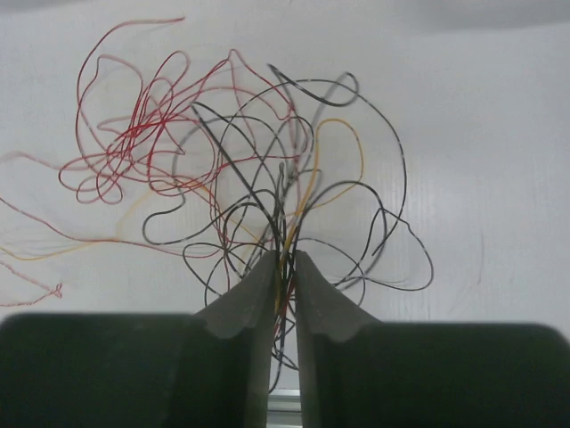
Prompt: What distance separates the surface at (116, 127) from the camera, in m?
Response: 0.370 m

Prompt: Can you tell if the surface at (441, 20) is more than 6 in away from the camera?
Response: yes

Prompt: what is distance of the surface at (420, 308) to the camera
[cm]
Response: 33.3 cm

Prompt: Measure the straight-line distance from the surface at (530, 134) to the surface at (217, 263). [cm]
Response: 31.7 cm

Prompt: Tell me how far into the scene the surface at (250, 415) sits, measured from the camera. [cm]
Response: 7.5 cm

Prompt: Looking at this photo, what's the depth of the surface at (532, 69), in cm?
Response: 29.6 cm

